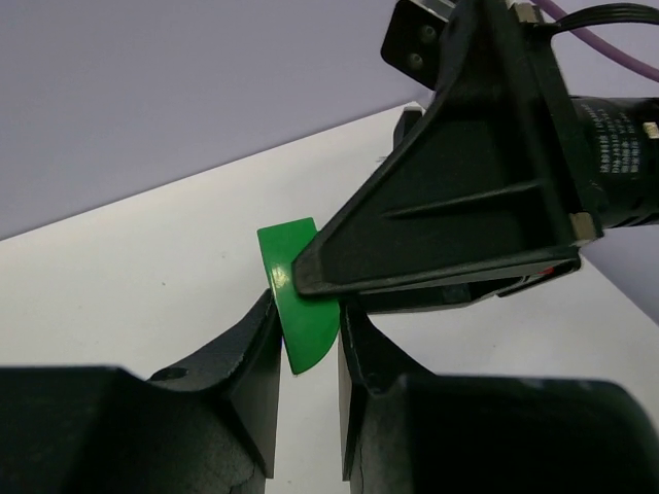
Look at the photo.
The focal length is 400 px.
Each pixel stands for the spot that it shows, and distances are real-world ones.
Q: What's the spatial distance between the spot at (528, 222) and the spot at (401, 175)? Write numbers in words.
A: Four centimetres.
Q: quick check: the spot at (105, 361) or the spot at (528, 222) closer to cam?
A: The spot at (528, 222).
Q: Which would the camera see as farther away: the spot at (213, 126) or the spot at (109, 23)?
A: The spot at (213, 126).
